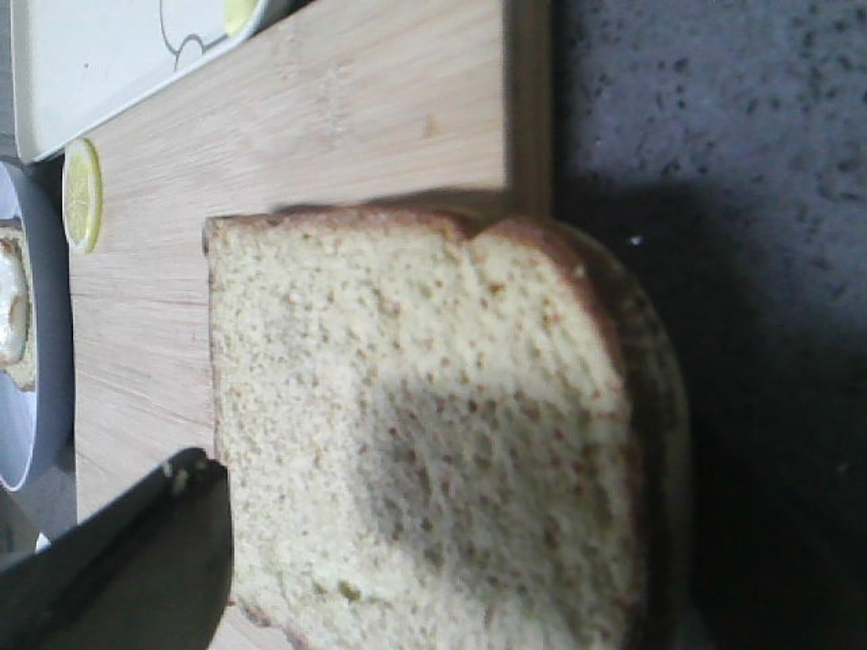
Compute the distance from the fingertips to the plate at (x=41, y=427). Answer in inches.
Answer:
14.8
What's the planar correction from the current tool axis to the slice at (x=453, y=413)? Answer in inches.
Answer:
right: 0.1, up: 0.3
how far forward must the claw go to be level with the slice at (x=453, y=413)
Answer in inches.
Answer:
0.6
